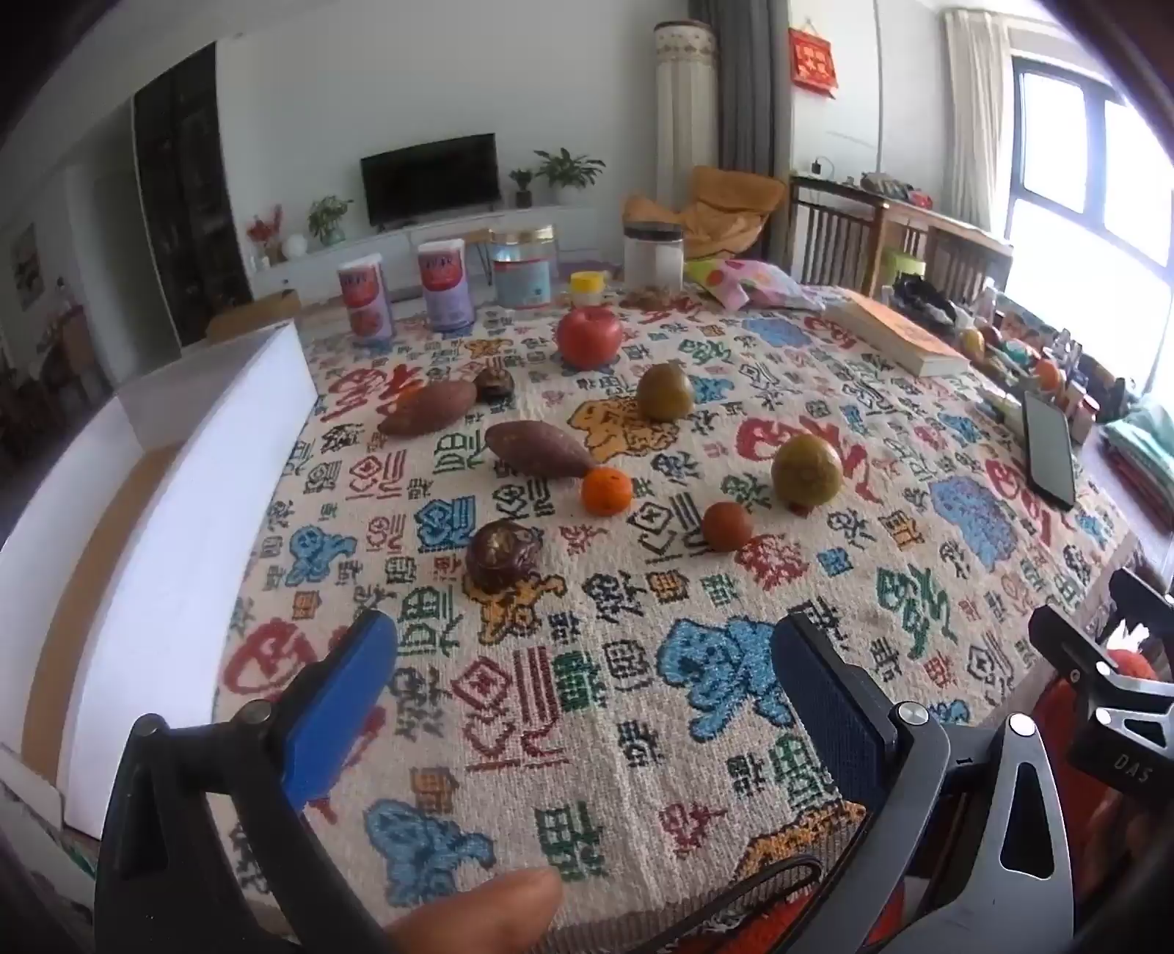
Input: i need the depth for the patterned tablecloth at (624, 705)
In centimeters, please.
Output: Roughly 20.0cm.
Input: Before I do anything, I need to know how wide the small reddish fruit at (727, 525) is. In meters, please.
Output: That'd be about 0.031m.
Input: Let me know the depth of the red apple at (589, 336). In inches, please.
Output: Depth: 16.7in.
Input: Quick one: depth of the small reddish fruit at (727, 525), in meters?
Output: Roughly 0.259m from the viewpoint.
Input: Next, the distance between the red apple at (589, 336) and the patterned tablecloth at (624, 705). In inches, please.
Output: Best guess: 13.2in.
